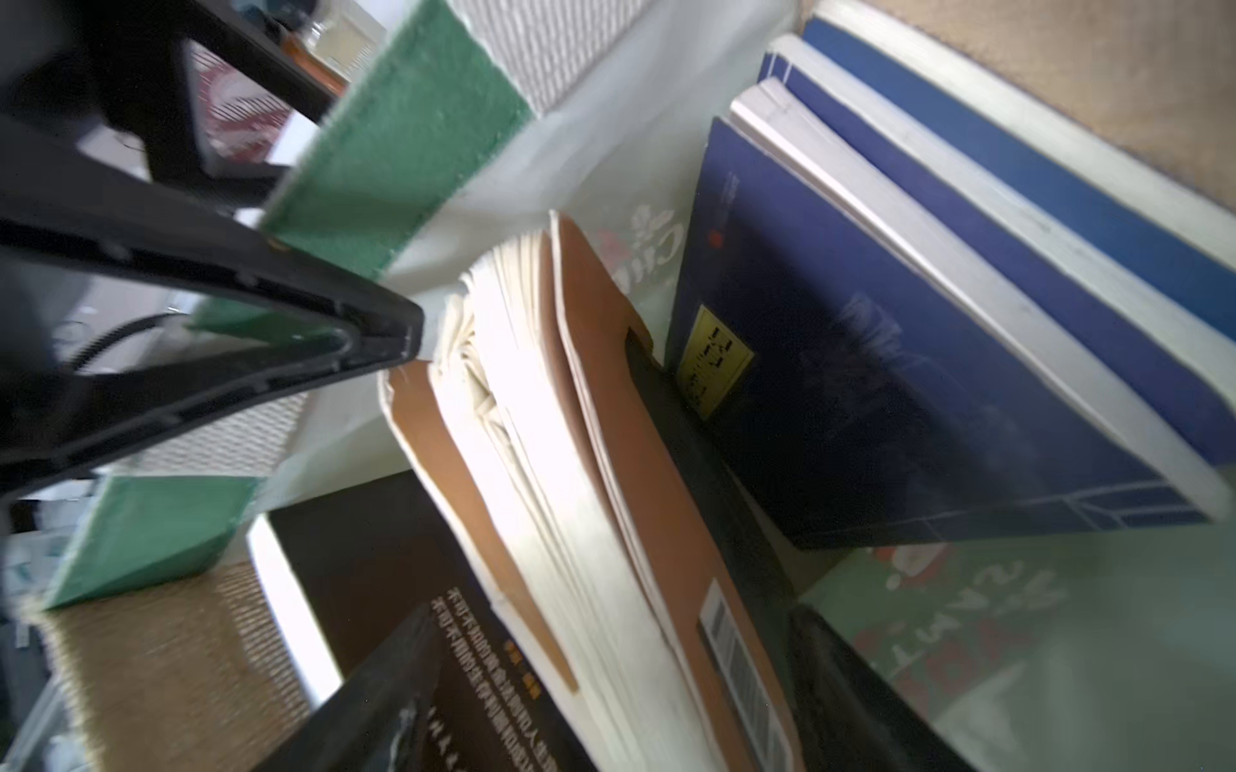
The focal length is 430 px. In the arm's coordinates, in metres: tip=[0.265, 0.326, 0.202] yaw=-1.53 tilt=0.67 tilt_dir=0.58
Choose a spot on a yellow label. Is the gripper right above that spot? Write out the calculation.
Yellow label: at (714, 363)
Where the gripper would land: (617, 628)
Error right in the image ≈ 0.004 m
Error up in the image ≈ 0.069 m
Image right, in the arm's axes = (cos(yaw), sin(yaw)) = (cos(-1.53), sin(-1.53)) = (0.041, -0.999)
Image up, in the arm's axes = (-sin(yaw), cos(yaw)) = (0.999, 0.041)
Move = error right × image right + error up × image up = 0.004 × (0.041, -0.999) + 0.069 × (0.999, 0.041) = (0.069, -0.001) m
New position = tip + move = (0.265, 0.326) + (0.069, -0.001) = (0.334, 0.325) m
Length of the move = √(0.069² + (-0.001)²) = 0.069 m
Lined up (within 0.02 m)? 0.069 ≥ 0.02, so no
